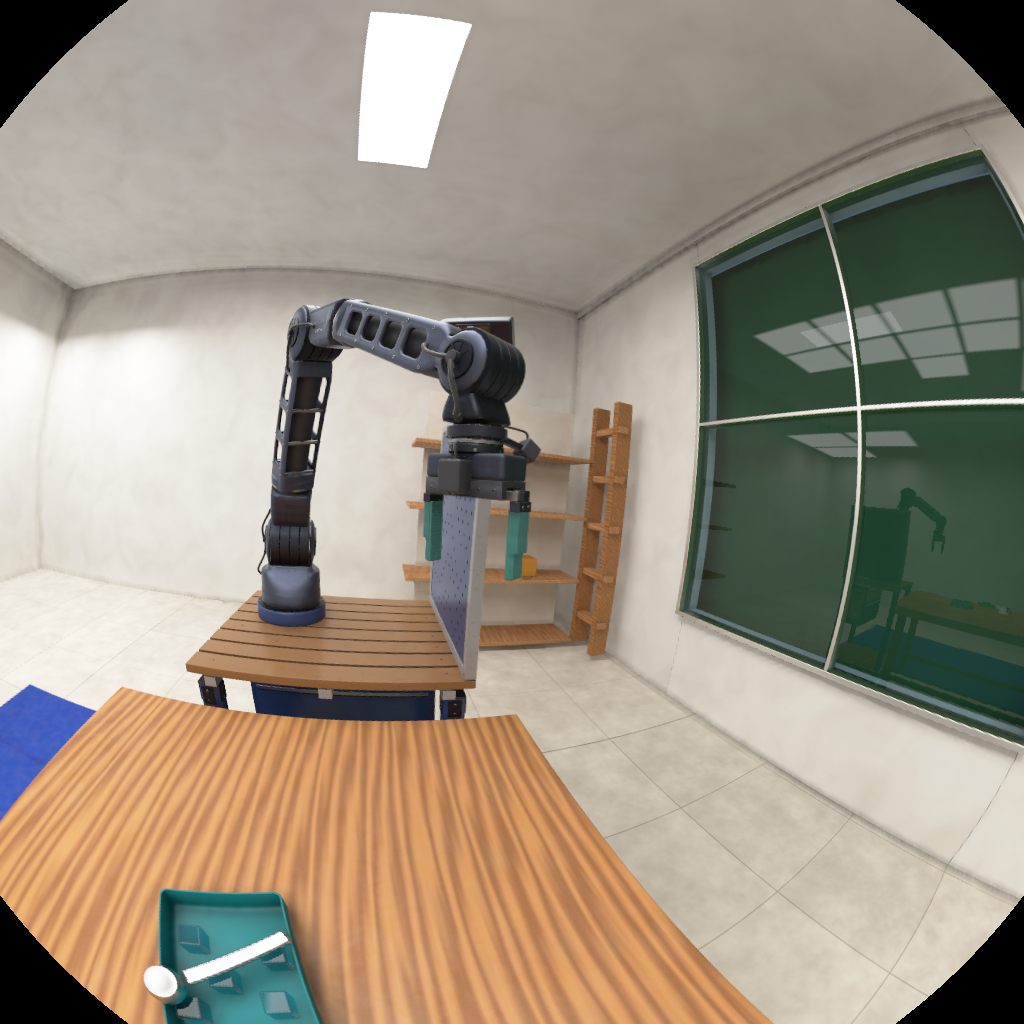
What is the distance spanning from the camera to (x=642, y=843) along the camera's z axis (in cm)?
99.8

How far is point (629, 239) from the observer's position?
89.61 inches

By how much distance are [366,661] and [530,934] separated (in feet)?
2.064

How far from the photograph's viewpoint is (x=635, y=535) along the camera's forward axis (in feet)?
9.056

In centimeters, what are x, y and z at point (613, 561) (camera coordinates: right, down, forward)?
(73.8, 36.0, 272.2)

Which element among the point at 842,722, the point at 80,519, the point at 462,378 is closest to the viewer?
the point at 462,378

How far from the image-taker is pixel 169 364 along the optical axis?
2.438m

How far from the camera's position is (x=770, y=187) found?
131.8cm

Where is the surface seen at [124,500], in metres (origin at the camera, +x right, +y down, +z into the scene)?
(-3.747, -0.111, 2.379)

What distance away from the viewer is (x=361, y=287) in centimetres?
301.0

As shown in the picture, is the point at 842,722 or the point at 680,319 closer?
the point at 842,722

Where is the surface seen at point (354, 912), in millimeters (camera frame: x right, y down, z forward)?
(-175, 446, 234)

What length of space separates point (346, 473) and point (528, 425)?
1.631m

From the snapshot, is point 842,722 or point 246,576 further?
point 246,576

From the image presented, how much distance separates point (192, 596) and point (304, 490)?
10.694 ft

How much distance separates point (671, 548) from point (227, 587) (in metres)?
3.729

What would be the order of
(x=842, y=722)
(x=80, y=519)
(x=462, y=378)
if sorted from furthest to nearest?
(x=80, y=519), (x=842, y=722), (x=462, y=378)

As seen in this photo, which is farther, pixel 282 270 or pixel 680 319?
pixel 282 270

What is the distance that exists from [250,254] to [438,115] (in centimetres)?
230.7

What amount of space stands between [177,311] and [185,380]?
2.569 ft

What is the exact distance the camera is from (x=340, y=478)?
3.141m

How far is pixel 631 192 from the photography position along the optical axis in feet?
5.758

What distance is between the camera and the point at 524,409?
3117mm
